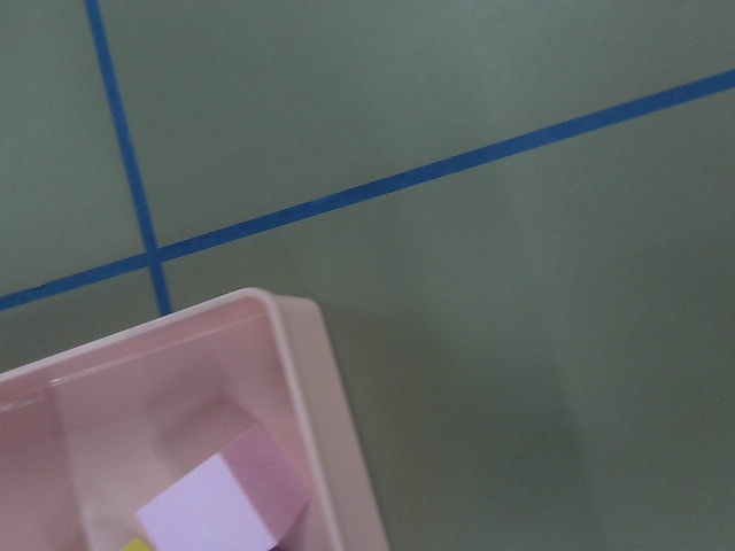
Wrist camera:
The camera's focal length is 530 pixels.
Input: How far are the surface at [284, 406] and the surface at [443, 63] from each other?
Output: 24.8 cm
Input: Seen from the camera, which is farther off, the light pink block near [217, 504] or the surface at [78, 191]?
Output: the surface at [78, 191]
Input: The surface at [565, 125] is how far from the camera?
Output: 32.8 cm
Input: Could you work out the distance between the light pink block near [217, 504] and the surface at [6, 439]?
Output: 19.9 cm
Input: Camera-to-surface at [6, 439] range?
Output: 38.8 cm
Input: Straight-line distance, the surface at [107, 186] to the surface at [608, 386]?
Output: 36.2 cm
